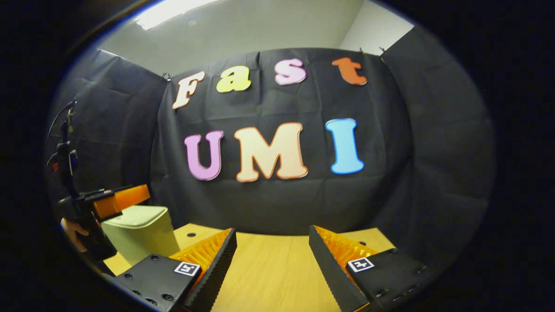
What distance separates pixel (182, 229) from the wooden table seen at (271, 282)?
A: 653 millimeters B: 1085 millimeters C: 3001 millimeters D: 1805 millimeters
A
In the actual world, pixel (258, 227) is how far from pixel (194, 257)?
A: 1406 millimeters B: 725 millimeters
B
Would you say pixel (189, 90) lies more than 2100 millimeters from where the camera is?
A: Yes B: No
B
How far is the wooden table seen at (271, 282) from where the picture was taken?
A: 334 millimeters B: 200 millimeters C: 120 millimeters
A
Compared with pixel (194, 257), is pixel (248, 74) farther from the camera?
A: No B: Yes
B
